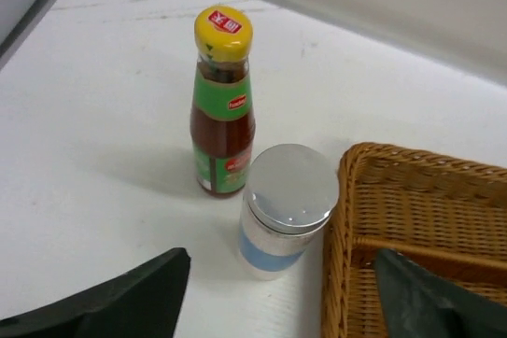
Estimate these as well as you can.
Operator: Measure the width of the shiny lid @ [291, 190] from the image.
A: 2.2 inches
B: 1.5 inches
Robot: A
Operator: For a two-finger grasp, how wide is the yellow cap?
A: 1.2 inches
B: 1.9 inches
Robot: A
